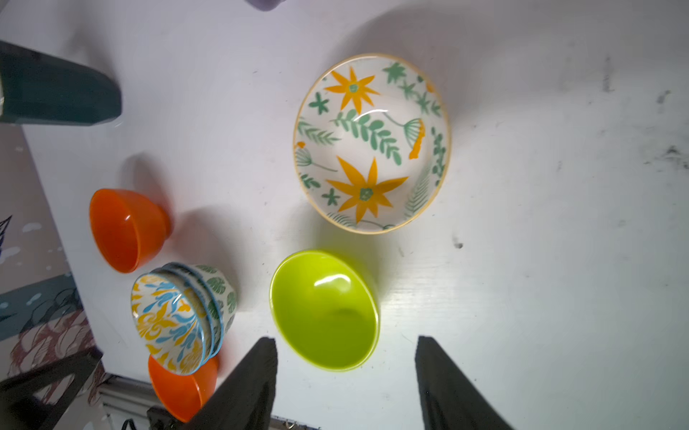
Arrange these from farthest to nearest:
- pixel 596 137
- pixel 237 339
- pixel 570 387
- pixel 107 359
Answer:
1. pixel 107 359
2. pixel 237 339
3. pixel 570 387
4. pixel 596 137

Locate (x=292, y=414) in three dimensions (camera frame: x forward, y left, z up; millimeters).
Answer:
(346, 75, -270)

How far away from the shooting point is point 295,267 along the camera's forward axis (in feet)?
0.795

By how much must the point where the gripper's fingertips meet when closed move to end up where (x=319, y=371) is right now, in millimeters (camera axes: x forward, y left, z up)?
(215, 33, -139)

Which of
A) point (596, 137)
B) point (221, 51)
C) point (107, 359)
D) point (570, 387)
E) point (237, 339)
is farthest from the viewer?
point (107, 359)

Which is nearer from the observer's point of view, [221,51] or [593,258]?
[593,258]

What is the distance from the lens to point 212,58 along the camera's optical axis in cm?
28.1

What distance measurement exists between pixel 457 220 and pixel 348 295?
0.131 meters

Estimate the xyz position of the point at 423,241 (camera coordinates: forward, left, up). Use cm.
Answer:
(23.0, -7.5, -2.6)

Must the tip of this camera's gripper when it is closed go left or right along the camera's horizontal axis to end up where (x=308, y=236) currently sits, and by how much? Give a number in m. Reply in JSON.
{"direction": "left", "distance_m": 0.043}

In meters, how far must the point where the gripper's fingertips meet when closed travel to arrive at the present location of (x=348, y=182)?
0.156

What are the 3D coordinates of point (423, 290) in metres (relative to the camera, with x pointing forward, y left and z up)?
(0.238, -0.078, -0.071)

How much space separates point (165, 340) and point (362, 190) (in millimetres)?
301

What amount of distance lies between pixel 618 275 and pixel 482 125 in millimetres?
145

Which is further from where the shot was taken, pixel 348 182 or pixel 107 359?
pixel 107 359

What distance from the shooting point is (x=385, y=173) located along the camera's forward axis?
0.230 metres

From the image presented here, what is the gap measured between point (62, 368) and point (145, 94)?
31.1 centimetres

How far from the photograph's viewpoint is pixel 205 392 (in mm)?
330

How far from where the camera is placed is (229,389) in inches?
2.68

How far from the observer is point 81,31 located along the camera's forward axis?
14.25 inches

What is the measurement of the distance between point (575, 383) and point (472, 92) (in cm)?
24.4

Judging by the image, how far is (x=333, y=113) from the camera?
0.215 meters

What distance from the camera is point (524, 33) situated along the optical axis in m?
0.175

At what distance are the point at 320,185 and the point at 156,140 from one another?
288 mm

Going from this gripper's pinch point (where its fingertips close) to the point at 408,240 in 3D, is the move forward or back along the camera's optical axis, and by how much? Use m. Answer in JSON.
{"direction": "forward", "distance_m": 0.140}

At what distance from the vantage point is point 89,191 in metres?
0.439

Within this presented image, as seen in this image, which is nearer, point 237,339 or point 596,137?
point 596,137
